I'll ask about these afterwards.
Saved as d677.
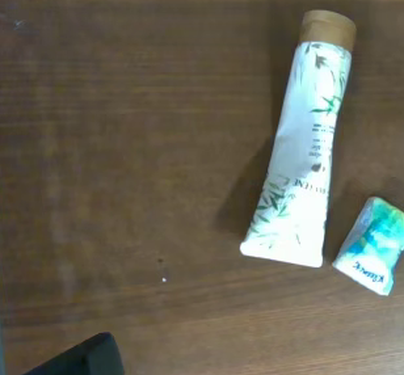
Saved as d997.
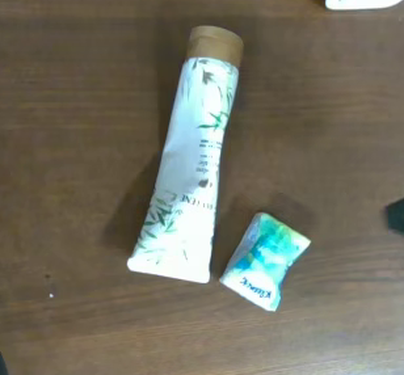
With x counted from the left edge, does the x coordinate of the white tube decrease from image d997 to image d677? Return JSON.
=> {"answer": "no"}
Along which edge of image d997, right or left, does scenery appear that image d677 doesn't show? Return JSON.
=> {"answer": "right"}
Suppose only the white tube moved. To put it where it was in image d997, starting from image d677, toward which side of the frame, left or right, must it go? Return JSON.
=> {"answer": "left"}
